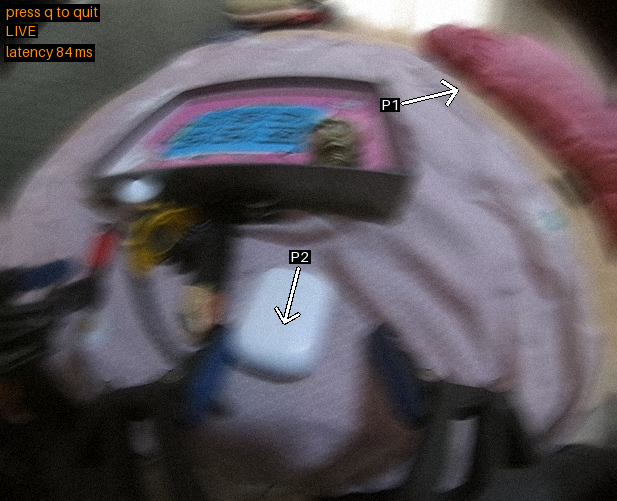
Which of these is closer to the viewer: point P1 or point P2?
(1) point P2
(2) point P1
1

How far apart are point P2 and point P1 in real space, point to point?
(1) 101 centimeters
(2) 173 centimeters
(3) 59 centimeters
3

